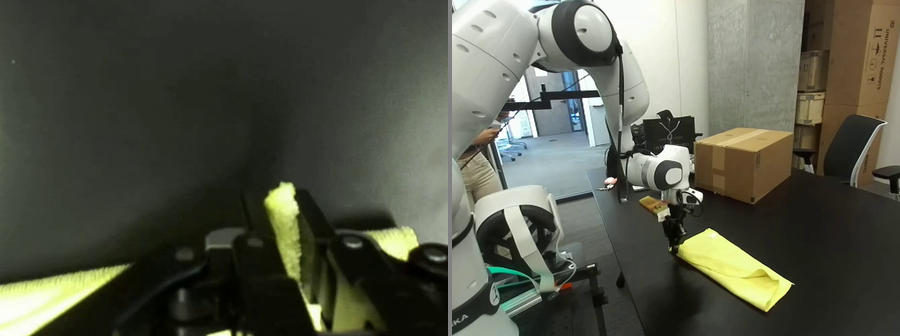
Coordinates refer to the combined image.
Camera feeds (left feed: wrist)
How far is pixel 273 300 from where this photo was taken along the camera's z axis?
9.7cm

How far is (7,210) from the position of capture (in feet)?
0.69

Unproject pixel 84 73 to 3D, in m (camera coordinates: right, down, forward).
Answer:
(-0.057, -0.039, 0.198)

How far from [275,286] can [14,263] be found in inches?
6.15

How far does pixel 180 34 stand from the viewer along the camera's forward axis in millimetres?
194

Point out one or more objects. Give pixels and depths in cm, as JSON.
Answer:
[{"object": "towel", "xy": [286, 219], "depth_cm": 16.3}]

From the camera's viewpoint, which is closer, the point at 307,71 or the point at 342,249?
the point at 342,249

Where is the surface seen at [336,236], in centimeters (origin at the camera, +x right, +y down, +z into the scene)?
(3.0, 1.8, 13.5)

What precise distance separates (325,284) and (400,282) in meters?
0.03

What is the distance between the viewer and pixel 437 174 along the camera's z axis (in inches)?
8.13

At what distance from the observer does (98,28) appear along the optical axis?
0.19 m

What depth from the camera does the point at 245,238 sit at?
0.430 ft

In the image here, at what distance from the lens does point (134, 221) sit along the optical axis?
212 millimetres

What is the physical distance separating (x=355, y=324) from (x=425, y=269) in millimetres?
23

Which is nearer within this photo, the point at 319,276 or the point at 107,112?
the point at 319,276

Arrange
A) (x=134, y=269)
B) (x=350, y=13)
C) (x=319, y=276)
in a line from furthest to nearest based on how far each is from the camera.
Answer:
(x=350, y=13) → (x=319, y=276) → (x=134, y=269)

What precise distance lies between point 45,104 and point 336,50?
0.12 m

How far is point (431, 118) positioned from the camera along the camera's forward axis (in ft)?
0.66
